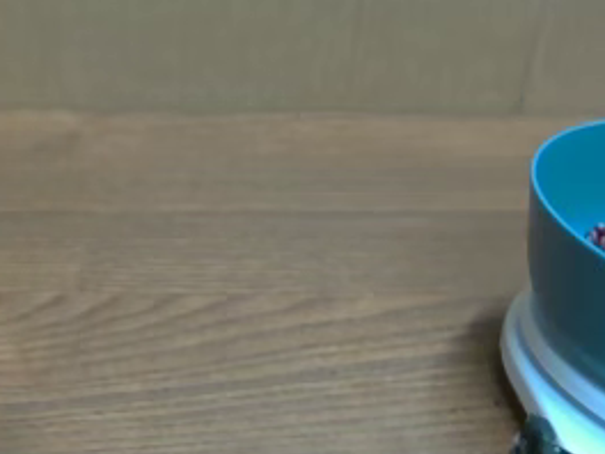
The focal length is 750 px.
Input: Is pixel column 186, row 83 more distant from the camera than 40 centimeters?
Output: Yes.
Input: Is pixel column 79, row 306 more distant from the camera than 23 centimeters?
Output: Yes.
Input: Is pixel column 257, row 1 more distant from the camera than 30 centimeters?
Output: Yes.
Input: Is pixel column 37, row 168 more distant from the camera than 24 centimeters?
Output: Yes.
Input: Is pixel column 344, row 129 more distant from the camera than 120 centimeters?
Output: No.
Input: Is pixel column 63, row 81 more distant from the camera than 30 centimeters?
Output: Yes.
